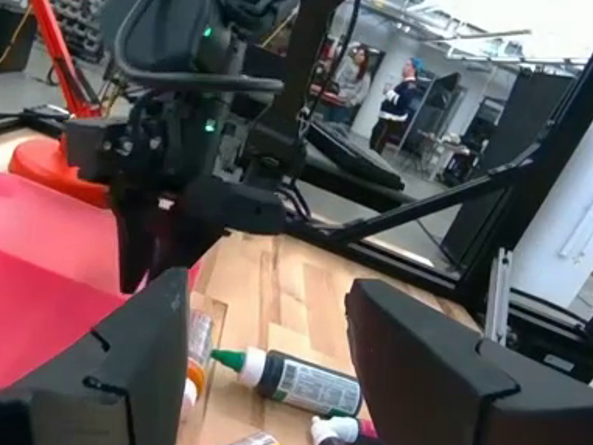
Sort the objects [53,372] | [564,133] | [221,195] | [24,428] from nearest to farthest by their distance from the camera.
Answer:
[24,428] < [53,372] < [221,195] < [564,133]

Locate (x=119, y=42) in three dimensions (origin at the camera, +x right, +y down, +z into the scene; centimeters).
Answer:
(-9.8, -9.9, 26.5)

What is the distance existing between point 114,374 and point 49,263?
31.5 cm

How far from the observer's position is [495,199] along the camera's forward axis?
781 millimetres

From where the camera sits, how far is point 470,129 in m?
3.853

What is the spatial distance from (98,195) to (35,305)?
136 millimetres

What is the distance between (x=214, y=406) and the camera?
11.75 inches

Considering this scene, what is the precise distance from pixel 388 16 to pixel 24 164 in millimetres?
3933

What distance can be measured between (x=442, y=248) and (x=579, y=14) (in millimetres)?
3740

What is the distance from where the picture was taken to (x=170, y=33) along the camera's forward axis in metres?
0.264

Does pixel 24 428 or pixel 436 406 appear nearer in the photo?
pixel 24 428

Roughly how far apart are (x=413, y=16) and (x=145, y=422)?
4328mm

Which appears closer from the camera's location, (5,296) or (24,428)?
(24,428)

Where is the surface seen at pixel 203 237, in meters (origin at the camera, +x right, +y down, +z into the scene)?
(-0.056, 0.009, 0.296)

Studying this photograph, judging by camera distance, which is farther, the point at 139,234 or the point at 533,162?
the point at 533,162

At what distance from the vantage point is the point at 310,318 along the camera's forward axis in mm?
431

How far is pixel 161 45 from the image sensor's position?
0.264m

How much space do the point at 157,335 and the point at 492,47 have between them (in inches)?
171.14

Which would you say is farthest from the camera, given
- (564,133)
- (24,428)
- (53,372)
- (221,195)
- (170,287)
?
(564,133)

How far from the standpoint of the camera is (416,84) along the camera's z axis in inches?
151.40

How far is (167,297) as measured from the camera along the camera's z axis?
0.086 m

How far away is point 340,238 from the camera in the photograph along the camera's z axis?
0.626 metres

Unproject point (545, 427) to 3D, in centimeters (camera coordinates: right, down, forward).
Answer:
(2.6, 2.2, 5.8)
